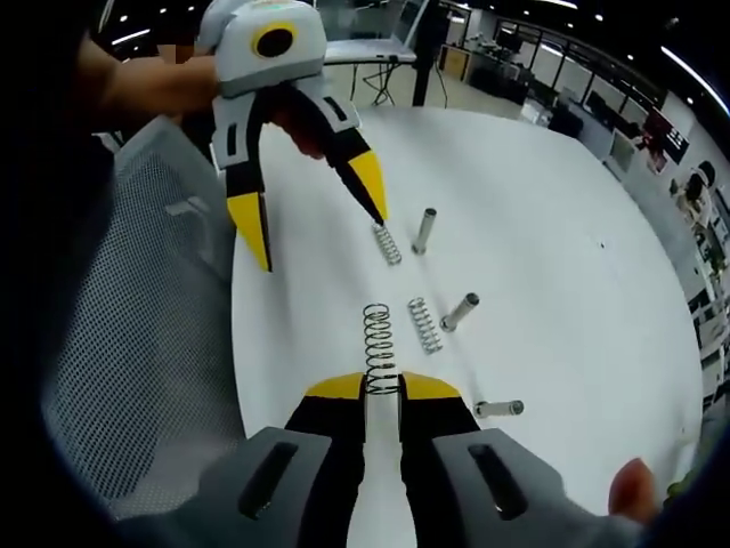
<question>Depth estimate for the point at (363, 242), please. In metres, please.</question>
<answer>0.262 meters</answer>
<question>Compute the depth of the point at (455, 120) in camera coordinates. In metres, please.</question>
<answer>0.487 meters</answer>
<question>Is it more than 0.073 meters from the camera to the point at (256, 187)? True or false?</question>
<answer>True</answer>
<question>what depth is the point at (343, 263) at
In metres, please.</question>
<answer>0.246 meters</answer>
<question>How far from the camera would you say the point at (186, 226) is? In metres, please.</question>
<answer>0.219 meters</answer>
